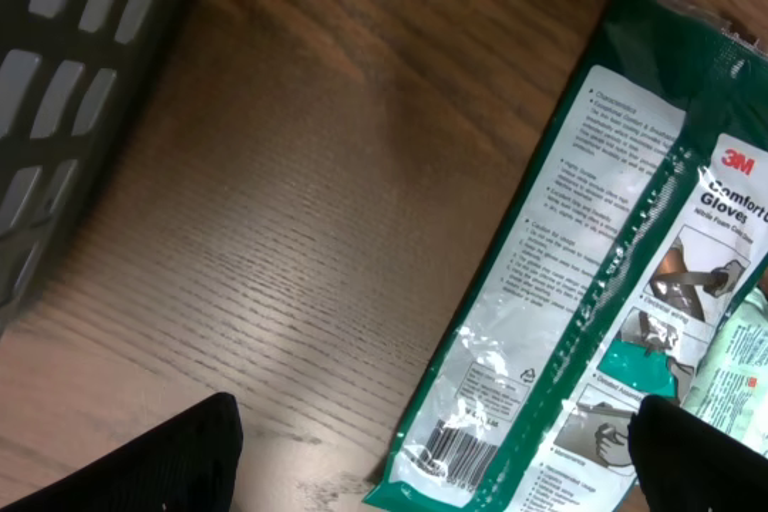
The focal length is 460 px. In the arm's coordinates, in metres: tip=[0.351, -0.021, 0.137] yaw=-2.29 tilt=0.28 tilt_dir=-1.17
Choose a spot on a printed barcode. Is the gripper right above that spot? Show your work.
Printed barcode: pixel (455, 455)
Going straight down, the gripper lands at: (396, 265)
Error right in the picture: about 0.031 m
Error up in the picture: about -0.103 m
Picture right, in the arm's axes = (cos(yaw), sin(yaw)) = (cos(-2.29), sin(-2.29)) = (-0.659, -0.752)
Picture up, in the arm's axes = (-sin(yaw), cos(yaw)) = (0.752, -0.659)
Move = error right * picture right + error up * picture up = 0.031 * (-0.659, -0.752) + (-0.103) * (0.752, -0.659) = (-0.098, 0.045) m
Goal = tip + move = (0.351, -0.021) + (-0.098, 0.045) = (0.253, 0.024) m
Length of the move = sqrt((-0.098)^2 + 0.045^2) = 0.108 m
Lined up (within 0.02 m)? 0.108 >= 0.02, so no
